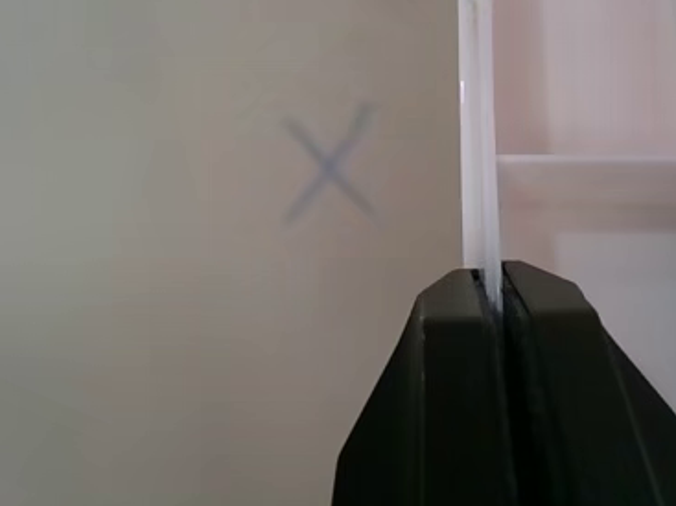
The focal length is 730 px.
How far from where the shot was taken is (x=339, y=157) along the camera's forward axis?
0.150 m

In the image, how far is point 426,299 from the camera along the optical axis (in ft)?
0.278

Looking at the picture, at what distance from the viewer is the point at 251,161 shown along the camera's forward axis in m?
0.157

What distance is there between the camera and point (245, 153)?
0.158 meters

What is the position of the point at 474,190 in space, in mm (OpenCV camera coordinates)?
(21, -10, 109)

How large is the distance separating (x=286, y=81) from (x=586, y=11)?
0.064m

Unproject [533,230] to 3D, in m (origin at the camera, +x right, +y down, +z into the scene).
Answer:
(0.033, -0.004, 0.122)

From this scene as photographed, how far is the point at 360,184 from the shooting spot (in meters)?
0.146

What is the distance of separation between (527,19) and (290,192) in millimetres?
58

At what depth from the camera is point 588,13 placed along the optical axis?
0.132 m

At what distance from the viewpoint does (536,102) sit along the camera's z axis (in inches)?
5.09

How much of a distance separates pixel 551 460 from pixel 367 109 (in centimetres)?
10.1

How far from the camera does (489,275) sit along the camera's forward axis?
0.090m

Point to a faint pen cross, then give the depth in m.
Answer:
(330, 166), 0.150 m

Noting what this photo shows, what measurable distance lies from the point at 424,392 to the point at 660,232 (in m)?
0.069
